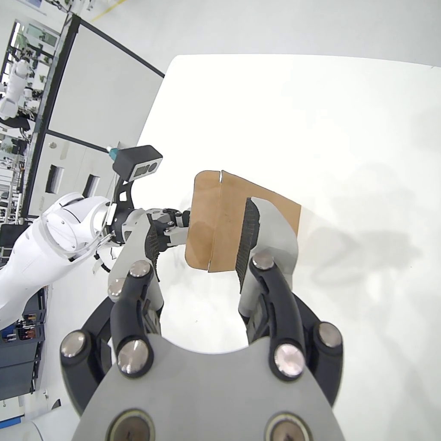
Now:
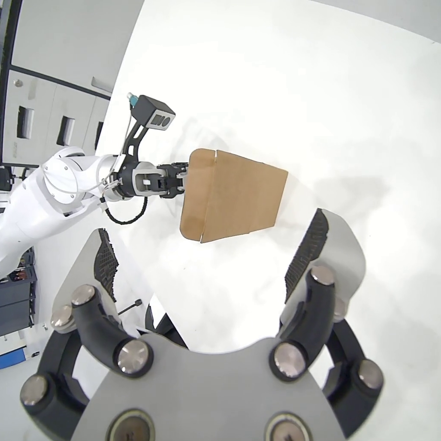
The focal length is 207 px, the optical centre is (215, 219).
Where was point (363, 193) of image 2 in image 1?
[390, 220]
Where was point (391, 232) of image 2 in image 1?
[431, 261]
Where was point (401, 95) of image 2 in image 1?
[409, 119]
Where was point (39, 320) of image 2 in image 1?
[41, 386]
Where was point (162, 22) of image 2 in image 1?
[179, 90]
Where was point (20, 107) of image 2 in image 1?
[52, 165]
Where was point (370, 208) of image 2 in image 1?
[401, 235]
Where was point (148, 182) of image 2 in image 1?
moved
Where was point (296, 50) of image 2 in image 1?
[298, 96]
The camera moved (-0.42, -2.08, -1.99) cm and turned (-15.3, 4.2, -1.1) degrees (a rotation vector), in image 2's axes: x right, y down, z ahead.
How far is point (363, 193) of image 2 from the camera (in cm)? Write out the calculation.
Match in image 1: (390, 220)
Lens distortion: too large to triangulate
Depth by eye: about 22.6 cm
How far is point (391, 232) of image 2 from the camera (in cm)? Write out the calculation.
Match in image 1: (431, 261)
Lens distortion: too large to triangulate
Depth by eye: about 21.2 cm
